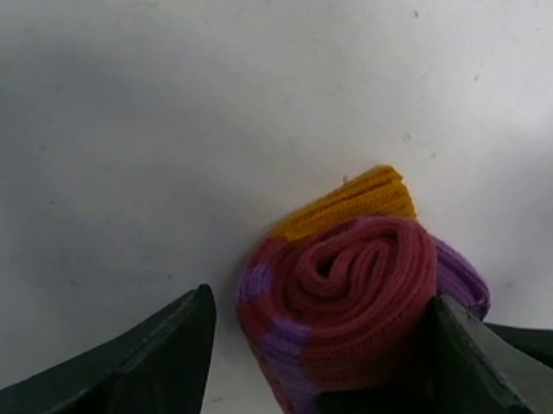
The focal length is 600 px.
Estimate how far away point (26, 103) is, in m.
0.121
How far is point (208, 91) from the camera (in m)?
0.142
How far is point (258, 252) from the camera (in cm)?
16.5
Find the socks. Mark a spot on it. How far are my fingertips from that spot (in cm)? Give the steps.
Where the fingertips would meet: pixel (319, 305), depth ≈ 14.9 cm
Socks: pixel (354, 307), depth ≈ 15.2 cm
Forward = object depth - fingertip depth = 15.2 - 14.9 = 0.3 cm
Right of the fingertips ≈ 0.9 cm
Down from the fingertips ≈ 0.1 cm
Total distance = √(forward² + right² + down²) = √(0.3² + 0.9² + 0.1²) = 1.0 cm
